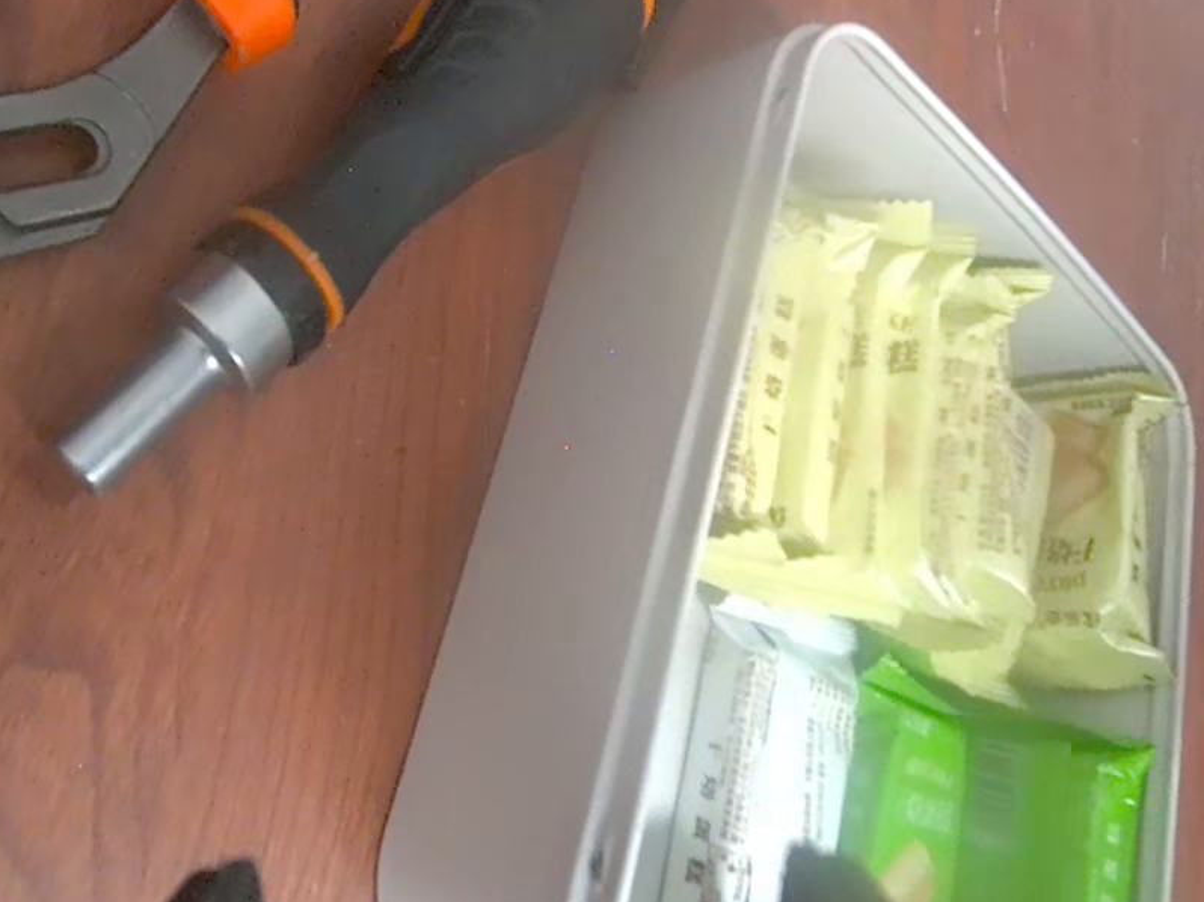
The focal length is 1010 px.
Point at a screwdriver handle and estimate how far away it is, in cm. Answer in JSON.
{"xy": [516, 44], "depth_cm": 18.1}
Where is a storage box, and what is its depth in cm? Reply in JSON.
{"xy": [527, 836], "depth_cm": 15.6}
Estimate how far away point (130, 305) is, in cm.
16.5
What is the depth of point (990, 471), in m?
0.248
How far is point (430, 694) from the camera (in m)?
0.190
